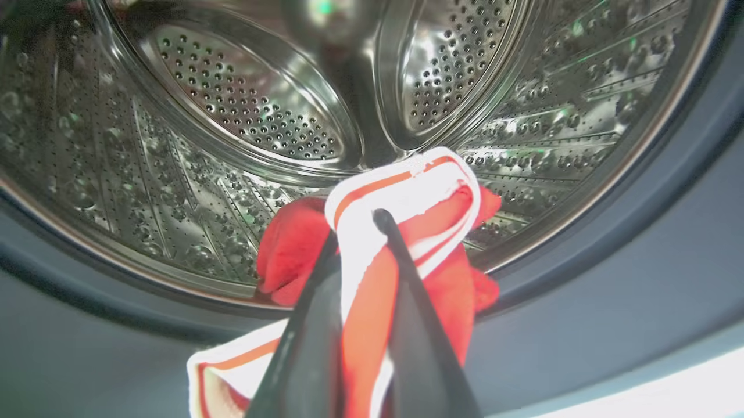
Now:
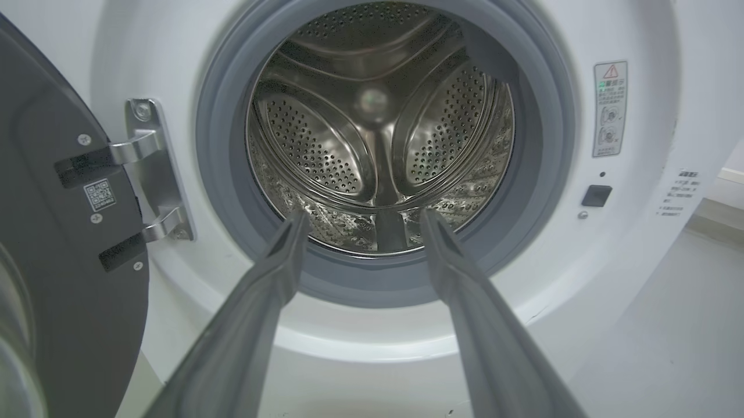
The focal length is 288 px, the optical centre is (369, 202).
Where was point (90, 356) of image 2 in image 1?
out of view
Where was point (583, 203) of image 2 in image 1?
out of view
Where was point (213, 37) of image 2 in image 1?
out of view
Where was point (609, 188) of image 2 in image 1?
out of view
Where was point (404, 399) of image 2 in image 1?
out of view
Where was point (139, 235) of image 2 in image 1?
out of view
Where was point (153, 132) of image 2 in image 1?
out of view
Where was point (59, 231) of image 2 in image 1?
out of view
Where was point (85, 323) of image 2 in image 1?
out of view
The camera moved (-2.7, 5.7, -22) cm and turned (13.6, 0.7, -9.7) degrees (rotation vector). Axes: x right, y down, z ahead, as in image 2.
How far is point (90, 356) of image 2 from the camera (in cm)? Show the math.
Match in image 1: out of view, so can't triangulate
Estimated depth ≈ 22.1 cm
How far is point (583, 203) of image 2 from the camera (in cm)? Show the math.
Match in image 1: out of view, so can't triangulate
Estimated depth ≈ 28.1 cm
